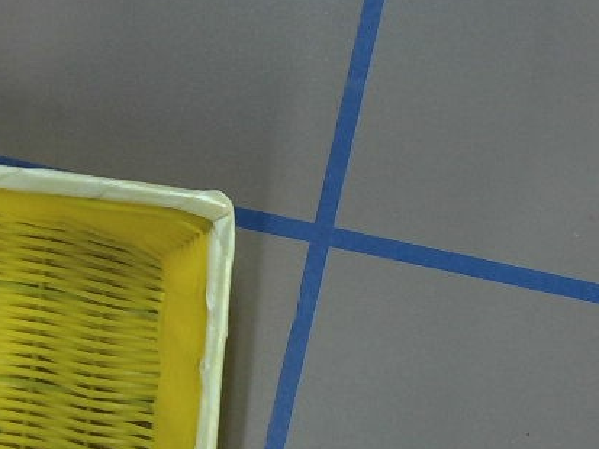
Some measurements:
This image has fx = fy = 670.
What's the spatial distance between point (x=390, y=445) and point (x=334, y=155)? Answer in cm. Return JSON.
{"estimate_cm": 15.0}

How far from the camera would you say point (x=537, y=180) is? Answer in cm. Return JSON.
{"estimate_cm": 33.6}

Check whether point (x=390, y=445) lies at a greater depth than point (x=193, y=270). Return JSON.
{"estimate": true}

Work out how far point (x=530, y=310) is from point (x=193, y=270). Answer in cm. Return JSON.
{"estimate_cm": 17.3}

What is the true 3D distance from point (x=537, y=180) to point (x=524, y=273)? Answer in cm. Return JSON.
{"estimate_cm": 4.8}

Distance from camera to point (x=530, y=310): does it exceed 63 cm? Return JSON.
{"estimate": false}

